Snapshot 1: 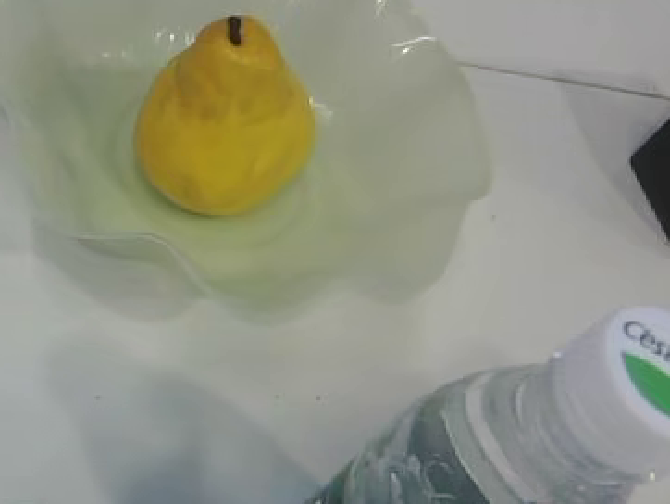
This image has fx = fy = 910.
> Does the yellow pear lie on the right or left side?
left
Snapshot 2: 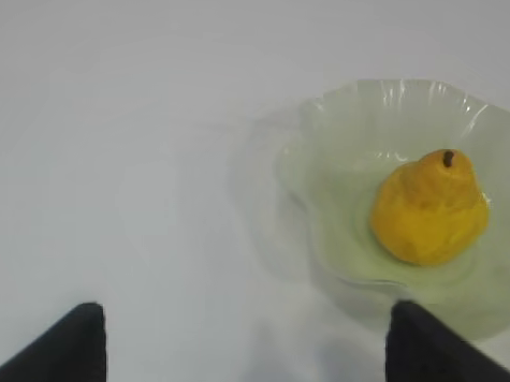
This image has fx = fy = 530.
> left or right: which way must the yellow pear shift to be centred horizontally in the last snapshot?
left
